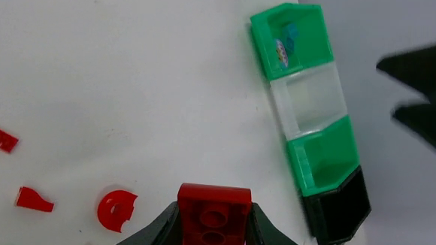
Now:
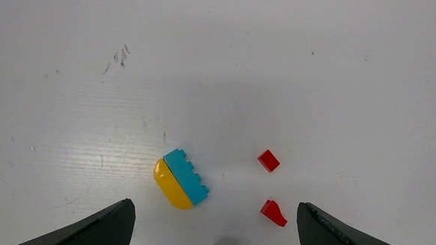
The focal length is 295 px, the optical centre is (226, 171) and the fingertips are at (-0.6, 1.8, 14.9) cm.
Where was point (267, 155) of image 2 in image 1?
out of view
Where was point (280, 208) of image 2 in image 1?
[38, 192]
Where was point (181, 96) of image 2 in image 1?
out of view
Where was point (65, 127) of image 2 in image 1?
out of view
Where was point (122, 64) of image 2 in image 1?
out of view
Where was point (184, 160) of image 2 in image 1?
out of view
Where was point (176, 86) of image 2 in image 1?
out of view
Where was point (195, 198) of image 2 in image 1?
out of view
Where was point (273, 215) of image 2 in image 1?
[33, 203]
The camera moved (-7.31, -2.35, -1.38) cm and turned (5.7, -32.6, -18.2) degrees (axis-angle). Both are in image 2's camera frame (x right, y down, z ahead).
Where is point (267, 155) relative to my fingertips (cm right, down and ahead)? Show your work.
Match in image 1: out of view, so can't triangulate
Estimated depth ≈ 36.5 cm
Right of the camera = (x − centre x) × depth ÷ focal length = (267 − 226) × 36.5 ÷ 295 = 5.1 cm
Down from the camera = (y − centre y) × depth ÷ focal length = (155 − 171) × 36.5 ÷ 295 = -2.0 cm
Offset = (right, down, depth) − fingertips = (5.1, -2.0, 36.5) − (-0.6, 1.8, 14.9) = (5.7, -3.8, 21.6) cm
Would closing now pinch that exact spot? no
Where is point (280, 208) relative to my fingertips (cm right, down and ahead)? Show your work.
Match in image 1: (38, 192)
Lens distortion: small
Corrected for the turn = (38, 192) rotated by (-5.7, 32.6, 18.2) degrees = (222, 190)
Shift in x = 222 − 280 = -58 px
Pixels from centre = 222 − 226 = -4 px
Depth = (focal length × move right − pixels from centre × move ahead) ÷ shift = (295 × (-7.31) − (-4) × (-1.38)) ÷ (-58) = (-2156.45 − 5.52) ÷ (-58) = -2161.97 ÷ (-58) = 37.3 cm
Right of the camera = (x − centre x) × depth ÷ focal length = (280 − 226) × 37.3 ÷ 295 = 6.8 cm
Down from the camera = (y − centre y) × depth ÷ focal length = (208 − 171) × 37.3 ÷ 295 = 4.7 cm
Offset = (right, down, depth) − fingertips = (6.8, 4.7, 37.3) − (-0.6, 1.8, 14.9) = (7.4, 2.9, 22.4) cm
Would closing now pinch that exact spot? no
